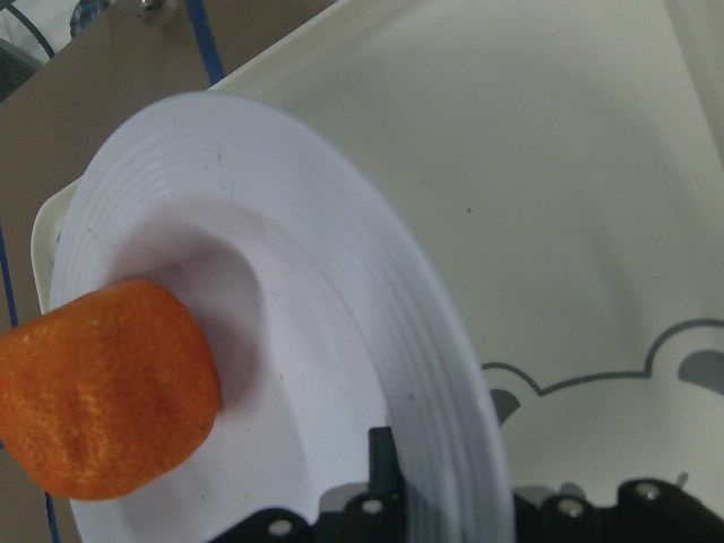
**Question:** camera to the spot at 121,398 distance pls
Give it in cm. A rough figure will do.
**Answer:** It's about 16 centimeters away.

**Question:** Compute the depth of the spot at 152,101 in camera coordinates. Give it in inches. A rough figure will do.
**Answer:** Approximately 11 inches.

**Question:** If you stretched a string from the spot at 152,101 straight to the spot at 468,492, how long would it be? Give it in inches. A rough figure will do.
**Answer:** About 11 inches.

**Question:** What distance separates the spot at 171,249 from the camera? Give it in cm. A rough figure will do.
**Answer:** I'd estimate 18 centimeters.

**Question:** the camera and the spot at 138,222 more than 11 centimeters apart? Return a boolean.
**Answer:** true

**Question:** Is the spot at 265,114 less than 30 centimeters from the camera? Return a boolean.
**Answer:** true

